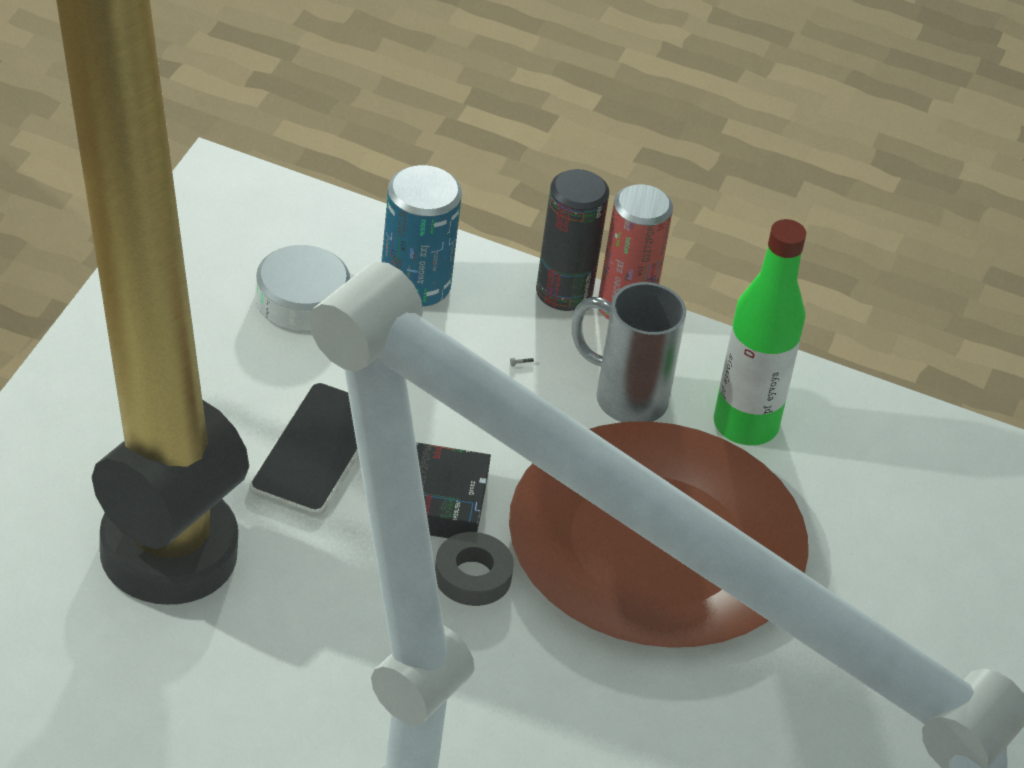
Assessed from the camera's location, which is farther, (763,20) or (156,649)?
(763,20)

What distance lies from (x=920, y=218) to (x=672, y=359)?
171.4cm

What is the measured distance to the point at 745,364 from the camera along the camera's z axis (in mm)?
2610

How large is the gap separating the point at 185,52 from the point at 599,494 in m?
2.46

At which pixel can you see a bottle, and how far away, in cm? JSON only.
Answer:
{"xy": [763, 343], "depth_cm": 258.5}

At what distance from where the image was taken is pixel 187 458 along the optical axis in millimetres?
2401

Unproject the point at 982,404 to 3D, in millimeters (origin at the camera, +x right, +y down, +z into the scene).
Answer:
(628, 27, 4029)

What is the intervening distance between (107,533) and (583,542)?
403 mm

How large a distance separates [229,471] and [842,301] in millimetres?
1846

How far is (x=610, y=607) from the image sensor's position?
2.51 m

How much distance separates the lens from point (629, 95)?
4.41 meters

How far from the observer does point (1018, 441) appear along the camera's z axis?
2712mm

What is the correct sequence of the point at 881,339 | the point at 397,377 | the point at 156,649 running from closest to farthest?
the point at 397,377 → the point at 156,649 → the point at 881,339

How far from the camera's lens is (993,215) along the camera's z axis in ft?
14.11

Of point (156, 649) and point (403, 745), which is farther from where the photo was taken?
point (156, 649)

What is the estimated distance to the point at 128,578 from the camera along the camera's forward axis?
2.46m

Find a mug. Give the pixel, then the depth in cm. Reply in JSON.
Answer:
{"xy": [635, 349], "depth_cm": 261.5}

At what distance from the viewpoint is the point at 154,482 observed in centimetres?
238.5

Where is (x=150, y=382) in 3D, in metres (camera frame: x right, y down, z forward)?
(-0.281, -0.001, 2.343)
